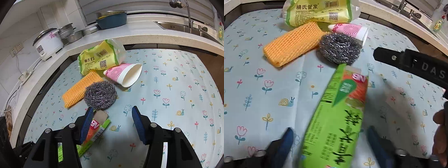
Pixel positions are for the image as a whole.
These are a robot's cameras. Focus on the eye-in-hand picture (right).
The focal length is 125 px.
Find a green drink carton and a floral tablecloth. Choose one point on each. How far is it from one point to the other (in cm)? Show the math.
Green drink carton: at (333, 121), depth ~ 13.0 cm
Floral tablecloth: at (228, 84), depth ~ 14.9 cm
Offset across the image ~ 17.1 cm
Depth offset = 14.9 - 13.0 = 1.9 cm
Distance = sqrt(offset across the image**2 + depth offset**2) = sqrt(17.1**2 + 1.9**2) = 17.2 cm
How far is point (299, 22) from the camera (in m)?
0.242
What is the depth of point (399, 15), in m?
0.408
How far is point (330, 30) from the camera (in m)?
0.252
